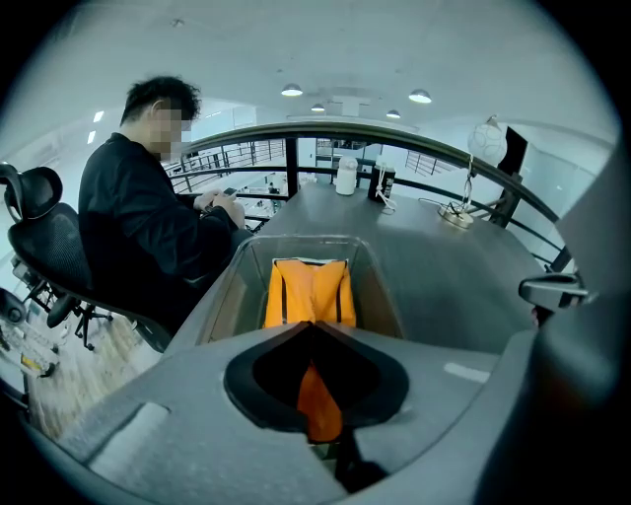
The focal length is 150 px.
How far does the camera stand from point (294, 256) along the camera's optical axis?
0.552 feet

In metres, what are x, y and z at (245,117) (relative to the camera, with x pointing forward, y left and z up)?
(3.535, 2.118, 4.190)

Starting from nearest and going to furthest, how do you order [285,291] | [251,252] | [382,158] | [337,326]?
[337,326] < [285,291] < [251,252] < [382,158]

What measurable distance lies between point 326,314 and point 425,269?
9.84 inches

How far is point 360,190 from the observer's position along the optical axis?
57.8 centimetres

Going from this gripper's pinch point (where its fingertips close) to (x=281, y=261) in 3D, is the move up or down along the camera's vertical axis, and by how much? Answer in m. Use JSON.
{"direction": "up", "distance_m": 0.042}

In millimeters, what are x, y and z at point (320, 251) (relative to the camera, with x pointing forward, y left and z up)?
(165, -10, 0)

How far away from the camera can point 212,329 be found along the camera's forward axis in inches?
3.47

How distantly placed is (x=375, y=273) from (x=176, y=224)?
1.135 ft

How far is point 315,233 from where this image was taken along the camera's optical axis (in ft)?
1.099

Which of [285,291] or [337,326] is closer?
[337,326]

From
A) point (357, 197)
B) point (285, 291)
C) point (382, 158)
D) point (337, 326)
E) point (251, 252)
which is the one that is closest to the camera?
point (337, 326)

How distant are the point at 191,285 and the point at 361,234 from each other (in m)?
0.425

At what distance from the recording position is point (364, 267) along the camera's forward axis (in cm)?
15.2

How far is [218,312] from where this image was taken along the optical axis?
0.324 feet

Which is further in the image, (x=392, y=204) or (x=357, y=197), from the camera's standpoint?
(x=357, y=197)

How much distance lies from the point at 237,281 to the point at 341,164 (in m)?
0.508

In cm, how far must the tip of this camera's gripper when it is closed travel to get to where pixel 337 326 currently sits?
1.6

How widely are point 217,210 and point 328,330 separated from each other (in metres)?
0.523

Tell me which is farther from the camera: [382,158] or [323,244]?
[382,158]

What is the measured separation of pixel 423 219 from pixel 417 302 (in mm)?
349

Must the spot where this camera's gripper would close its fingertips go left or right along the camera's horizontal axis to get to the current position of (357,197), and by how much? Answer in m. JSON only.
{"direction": "right", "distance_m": 0.158}

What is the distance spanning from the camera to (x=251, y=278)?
6.41 inches

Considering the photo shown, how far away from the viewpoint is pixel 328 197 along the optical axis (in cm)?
50.7

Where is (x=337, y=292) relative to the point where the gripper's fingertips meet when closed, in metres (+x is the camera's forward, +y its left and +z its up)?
(0.019, -0.015, 0.016)

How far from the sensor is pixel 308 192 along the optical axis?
1.772 feet

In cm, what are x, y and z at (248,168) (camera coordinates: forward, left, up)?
(79.6, 38.2, 49.8)
